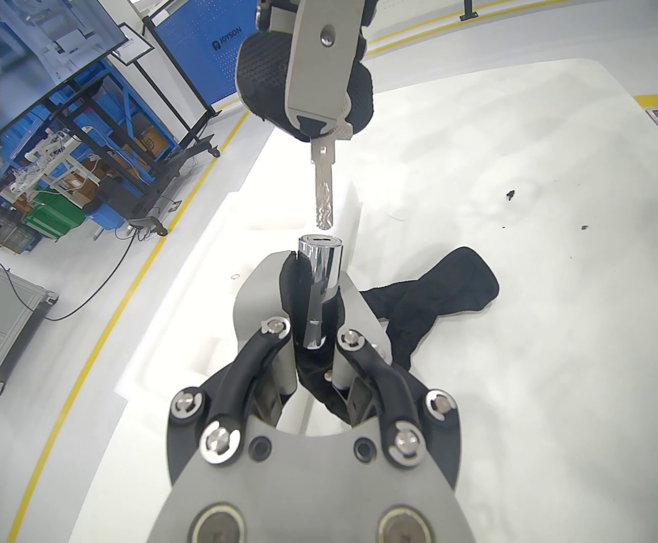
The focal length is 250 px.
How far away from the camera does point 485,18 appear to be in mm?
1802

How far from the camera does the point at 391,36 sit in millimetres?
2241

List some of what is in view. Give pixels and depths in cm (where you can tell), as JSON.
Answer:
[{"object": "silver key", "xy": [322, 189], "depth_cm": 10.6}, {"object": "black sleeved cable", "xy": [437, 303]}, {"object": "chrome lock cylinder", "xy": [320, 268], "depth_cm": 9.8}]

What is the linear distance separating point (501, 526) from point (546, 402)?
85mm

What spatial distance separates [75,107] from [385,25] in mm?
2752

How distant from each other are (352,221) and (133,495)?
1.266 ft

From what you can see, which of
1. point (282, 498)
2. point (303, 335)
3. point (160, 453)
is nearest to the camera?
point (282, 498)

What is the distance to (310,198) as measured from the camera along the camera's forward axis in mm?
322

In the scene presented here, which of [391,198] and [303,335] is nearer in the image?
[303,335]

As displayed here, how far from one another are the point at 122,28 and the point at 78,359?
2711 millimetres

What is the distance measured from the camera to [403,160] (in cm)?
35.4

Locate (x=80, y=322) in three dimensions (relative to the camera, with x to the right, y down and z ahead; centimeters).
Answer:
(-173.1, 34.1, 171.7)

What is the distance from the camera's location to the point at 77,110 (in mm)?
1589

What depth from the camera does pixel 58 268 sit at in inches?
104.94

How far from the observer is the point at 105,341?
1.447m

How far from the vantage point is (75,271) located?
7.673 feet

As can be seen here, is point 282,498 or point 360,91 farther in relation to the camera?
point 360,91

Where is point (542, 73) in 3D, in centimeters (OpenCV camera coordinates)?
(36.1, -32.0, 34.5)
